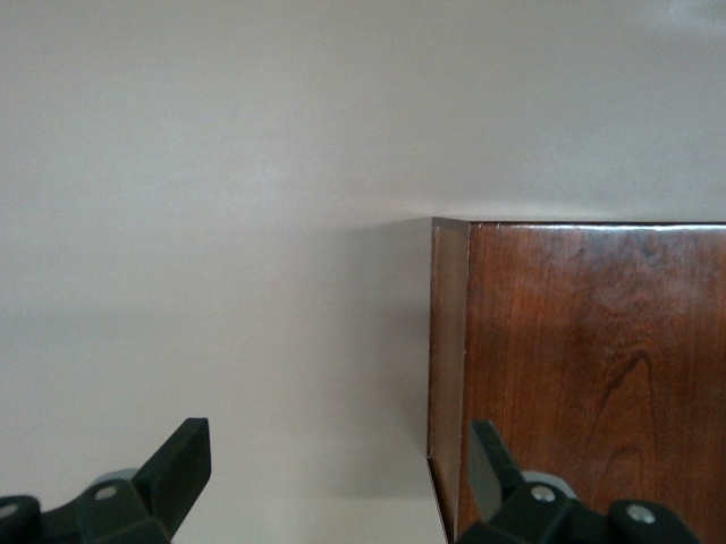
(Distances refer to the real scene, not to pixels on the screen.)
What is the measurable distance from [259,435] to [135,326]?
0.759ft

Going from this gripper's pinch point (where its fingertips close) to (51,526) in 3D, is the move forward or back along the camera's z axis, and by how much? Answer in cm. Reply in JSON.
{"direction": "back", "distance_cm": 6.4}

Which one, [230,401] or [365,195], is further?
[230,401]

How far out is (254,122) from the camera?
1.867 ft

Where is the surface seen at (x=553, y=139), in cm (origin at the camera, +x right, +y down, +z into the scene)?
(24.3, -17.8, 56.9)

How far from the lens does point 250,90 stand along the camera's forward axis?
56.3cm

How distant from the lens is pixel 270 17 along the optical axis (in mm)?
551

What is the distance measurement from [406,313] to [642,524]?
0.510m

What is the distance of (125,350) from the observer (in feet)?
2.010

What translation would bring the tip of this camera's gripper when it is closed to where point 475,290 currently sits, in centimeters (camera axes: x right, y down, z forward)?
(10.5, -5.0, 21.7)

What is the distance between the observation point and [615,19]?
1.799 feet

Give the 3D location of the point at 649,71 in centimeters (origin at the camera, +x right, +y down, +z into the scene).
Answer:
(36.1, -26.2, 55.7)

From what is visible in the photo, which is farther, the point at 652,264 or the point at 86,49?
the point at 86,49

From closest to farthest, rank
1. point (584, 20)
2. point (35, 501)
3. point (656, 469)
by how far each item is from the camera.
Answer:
point (35, 501) < point (656, 469) < point (584, 20)

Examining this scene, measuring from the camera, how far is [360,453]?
24.85 inches

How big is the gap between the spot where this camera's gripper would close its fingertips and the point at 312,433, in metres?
0.495

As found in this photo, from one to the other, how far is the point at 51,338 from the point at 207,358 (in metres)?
0.220

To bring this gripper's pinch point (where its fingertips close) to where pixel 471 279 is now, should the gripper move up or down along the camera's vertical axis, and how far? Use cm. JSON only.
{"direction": "up", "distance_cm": 6.0}

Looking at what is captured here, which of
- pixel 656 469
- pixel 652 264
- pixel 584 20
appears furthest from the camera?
pixel 584 20

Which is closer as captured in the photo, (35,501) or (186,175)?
(35,501)

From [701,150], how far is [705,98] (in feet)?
0.213

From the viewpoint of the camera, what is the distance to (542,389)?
1.295ft

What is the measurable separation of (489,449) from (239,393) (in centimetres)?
54.9

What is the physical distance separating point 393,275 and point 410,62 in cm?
27.5

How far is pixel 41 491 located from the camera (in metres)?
0.641

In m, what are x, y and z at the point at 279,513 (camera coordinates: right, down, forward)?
(-0.128, 0.351, 0.645)

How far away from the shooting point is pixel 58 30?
0.555 metres
